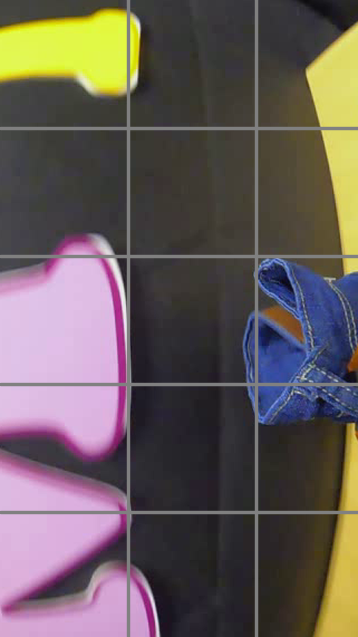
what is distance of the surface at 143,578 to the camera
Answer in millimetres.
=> approximately 234 mm
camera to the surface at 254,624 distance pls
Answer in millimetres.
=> approximately 280 mm
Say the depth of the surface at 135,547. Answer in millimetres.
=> approximately 238 mm
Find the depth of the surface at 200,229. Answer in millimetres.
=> approximately 312 mm
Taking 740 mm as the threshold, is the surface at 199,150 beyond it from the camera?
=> nope
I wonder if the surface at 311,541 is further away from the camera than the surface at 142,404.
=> yep
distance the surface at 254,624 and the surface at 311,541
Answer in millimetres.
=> approximately 127 mm
